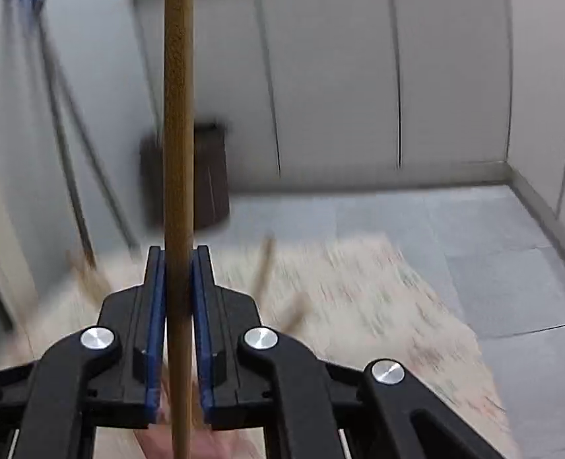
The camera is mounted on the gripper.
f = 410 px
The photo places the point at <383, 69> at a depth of 45.0 in.
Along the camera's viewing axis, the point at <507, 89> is 44.3 in out.
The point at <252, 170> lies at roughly 53.6 in from the camera.
